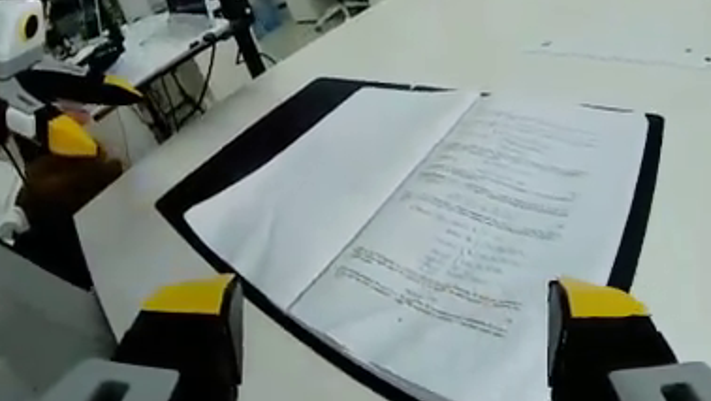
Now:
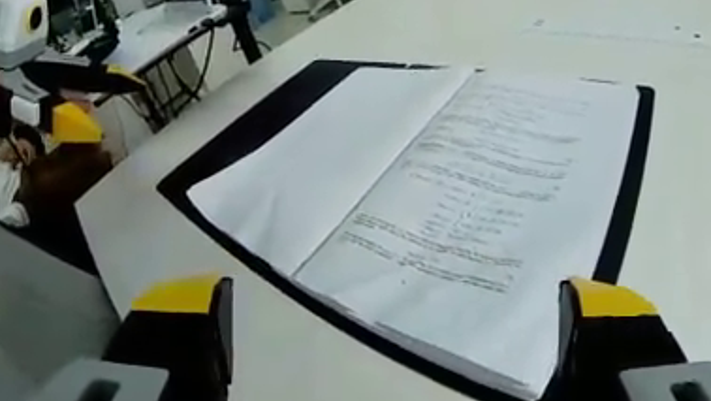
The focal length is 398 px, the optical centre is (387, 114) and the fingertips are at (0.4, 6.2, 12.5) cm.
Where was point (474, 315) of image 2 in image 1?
[472, 358]
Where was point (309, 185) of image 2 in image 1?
[308, 212]
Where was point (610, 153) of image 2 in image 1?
[617, 187]
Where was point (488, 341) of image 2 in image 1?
[484, 387]
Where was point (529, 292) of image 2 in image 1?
[527, 336]
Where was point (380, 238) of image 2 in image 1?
[378, 273]
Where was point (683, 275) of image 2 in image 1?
[693, 307]
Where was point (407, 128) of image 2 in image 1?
[410, 154]
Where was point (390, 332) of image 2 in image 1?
[385, 373]
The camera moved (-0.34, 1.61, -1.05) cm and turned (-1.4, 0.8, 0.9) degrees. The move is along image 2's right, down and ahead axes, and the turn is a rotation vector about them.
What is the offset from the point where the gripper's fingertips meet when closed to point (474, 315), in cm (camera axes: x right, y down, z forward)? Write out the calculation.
Same point in image 1: (472, 358)
Lens distortion: too large to triangulate
Estimated depth ≈ 19.9 cm
Right of the camera ≈ 4.9 cm
Down from the camera ≈ 11.3 cm
From the fingertips = (right, down, depth) - fingertips = (4.9, 11.3, 19.9) - (0.4, 6.2, 12.5) = (4.5, 5.1, 7.4) cm
Would closing now pinch that exact spot? no
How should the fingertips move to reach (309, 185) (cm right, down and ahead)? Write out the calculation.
Same point in image 1: (308, 212)
Lens distortion: too large to triangulate
Estimated depth ≈ 35.2 cm
Right of the camera ≈ -7.1 cm
Down from the camera ≈ 6.5 cm
From the fingertips = (right, down, depth) - fingertips = (-7.1, 6.5, 35.2) - (0.4, 6.2, 12.5) = (-7.5, 0.3, 22.7) cm
Would closing now pinch that exact spot? no
